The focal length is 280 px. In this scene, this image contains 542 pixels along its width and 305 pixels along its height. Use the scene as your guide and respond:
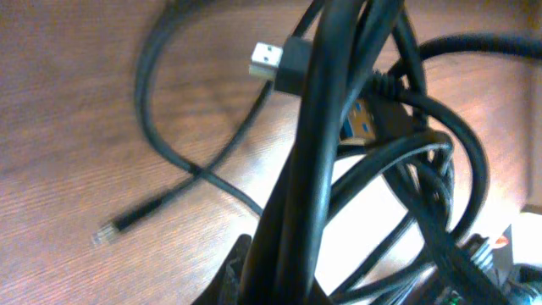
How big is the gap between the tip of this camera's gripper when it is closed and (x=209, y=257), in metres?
0.129

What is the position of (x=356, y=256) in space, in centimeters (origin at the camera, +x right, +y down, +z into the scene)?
(9.5, 11.6, 30.8)

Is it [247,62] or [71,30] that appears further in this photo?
[247,62]

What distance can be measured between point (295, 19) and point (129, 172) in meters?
0.182

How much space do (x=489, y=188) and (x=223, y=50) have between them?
23.14 inches

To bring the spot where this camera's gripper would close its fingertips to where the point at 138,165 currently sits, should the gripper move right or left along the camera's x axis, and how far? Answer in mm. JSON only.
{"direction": "left", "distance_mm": 84}

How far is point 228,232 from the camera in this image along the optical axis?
215 mm

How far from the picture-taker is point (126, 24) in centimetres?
16.7

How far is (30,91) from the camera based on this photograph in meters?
0.144

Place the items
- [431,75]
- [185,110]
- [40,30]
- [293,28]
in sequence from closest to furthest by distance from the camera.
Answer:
[40,30]
[185,110]
[293,28]
[431,75]

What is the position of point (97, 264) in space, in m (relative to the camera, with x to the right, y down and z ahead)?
(-0.106, 0.068, 0.166)

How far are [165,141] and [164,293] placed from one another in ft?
0.348

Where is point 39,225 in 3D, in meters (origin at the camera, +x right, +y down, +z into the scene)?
(-0.127, 0.040, 0.149)

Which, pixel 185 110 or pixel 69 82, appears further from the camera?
pixel 185 110

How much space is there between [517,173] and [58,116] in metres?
0.845

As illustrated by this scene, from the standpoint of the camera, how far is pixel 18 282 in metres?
0.146

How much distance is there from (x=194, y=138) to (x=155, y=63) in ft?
0.179

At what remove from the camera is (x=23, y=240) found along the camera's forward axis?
0.146m

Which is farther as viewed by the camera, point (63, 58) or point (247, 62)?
point (247, 62)

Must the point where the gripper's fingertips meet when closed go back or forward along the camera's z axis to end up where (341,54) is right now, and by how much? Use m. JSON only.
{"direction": "back", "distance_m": 0.036}

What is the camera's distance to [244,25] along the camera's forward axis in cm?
21.2

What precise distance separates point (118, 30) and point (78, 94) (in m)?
0.046

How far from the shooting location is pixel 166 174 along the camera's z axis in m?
0.186

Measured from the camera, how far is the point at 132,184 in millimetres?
174

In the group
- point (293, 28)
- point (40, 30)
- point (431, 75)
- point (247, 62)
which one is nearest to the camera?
point (40, 30)

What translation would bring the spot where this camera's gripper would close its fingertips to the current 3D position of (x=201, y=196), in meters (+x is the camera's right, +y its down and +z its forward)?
(-0.050, -0.002, 0.105)

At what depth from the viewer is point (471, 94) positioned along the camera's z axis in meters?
0.455
